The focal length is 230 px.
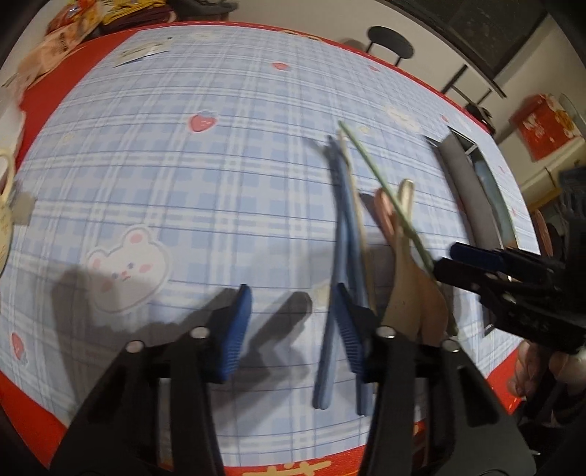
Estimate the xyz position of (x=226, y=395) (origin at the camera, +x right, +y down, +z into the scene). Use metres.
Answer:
(-0.040, 0.096, 0.105)

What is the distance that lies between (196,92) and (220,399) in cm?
26.6

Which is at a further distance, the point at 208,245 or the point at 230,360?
the point at 208,245

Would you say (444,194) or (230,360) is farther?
(444,194)

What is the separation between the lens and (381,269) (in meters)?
0.166

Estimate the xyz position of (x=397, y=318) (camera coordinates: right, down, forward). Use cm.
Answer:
(7.3, 5.8, 13.8)

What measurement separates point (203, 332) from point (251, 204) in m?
0.100

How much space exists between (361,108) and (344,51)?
23.1 cm

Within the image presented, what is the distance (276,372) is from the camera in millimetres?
119

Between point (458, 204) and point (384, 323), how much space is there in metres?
0.212

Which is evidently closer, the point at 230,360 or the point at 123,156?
the point at 230,360

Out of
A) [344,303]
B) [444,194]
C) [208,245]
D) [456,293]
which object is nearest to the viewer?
[344,303]

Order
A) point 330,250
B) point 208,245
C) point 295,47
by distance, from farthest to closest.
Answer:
point 295,47
point 330,250
point 208,245

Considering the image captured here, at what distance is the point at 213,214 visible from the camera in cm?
14.5

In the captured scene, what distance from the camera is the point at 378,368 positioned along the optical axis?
6.3 cm

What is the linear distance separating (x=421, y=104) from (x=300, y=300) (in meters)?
0.435

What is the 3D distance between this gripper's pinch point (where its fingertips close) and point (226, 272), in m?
0.042

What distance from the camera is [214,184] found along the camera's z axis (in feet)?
0.504

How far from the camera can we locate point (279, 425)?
104 millimetres

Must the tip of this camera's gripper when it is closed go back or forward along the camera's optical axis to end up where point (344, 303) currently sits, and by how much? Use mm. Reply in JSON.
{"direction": "back", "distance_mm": 30}

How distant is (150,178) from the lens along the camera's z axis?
5.54 inches

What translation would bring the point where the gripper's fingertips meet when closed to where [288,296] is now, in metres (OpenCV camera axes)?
(-0.003, 0.004, 0.009)

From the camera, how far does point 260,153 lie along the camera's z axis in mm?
175

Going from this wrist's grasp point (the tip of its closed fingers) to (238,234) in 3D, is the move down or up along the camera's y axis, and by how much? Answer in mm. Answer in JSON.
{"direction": "up", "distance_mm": 35}

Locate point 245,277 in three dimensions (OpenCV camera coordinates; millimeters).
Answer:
(-30, 26, 136)

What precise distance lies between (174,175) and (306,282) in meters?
0.122

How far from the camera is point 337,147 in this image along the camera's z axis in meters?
0.203
